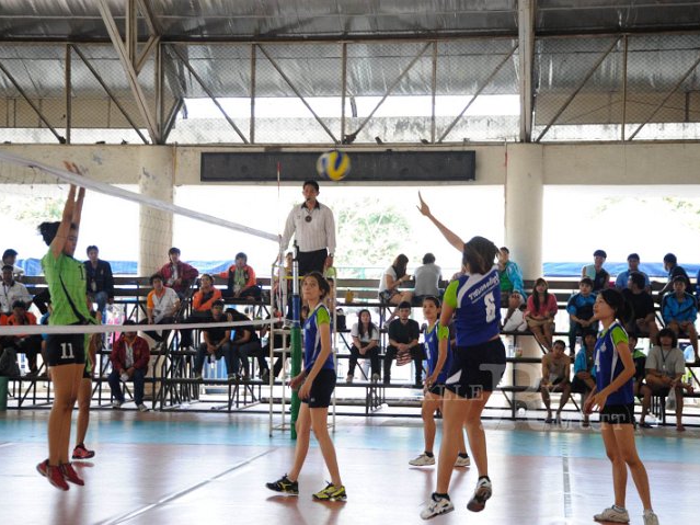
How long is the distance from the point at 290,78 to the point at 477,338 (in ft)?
39.0

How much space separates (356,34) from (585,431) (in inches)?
327

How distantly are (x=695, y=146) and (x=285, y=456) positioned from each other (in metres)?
10.1

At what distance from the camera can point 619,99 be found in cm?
1624

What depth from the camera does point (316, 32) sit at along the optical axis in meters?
16.5

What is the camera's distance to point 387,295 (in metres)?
14.3

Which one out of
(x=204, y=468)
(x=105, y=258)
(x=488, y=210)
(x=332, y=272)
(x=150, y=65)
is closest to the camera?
(x=204, y=468)

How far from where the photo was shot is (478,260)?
5.73 meters

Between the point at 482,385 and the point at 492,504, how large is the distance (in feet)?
4.33

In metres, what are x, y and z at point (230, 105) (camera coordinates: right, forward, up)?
(-2.25, 16.94, 2.95)

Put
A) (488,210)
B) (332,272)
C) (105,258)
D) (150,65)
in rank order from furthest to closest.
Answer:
(488,210) → (105,258) → (150,65) → (332,272)

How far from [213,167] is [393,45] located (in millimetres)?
3965

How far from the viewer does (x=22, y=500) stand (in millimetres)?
6369

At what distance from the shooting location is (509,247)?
15693mm

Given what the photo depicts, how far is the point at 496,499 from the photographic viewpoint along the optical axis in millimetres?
6823

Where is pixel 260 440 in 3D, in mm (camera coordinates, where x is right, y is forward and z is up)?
(-1035, 10363, -2045)

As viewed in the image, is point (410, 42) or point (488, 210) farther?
point (488, 210)

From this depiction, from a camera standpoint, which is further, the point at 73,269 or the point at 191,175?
the point at 191,175

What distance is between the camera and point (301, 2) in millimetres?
15733

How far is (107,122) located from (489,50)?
7231mm

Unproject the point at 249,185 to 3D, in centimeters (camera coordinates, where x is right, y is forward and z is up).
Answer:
(-184, 1640, 140)

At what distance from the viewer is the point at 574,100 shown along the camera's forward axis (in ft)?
53.8

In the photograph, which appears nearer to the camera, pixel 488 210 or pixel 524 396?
pixel 524 396
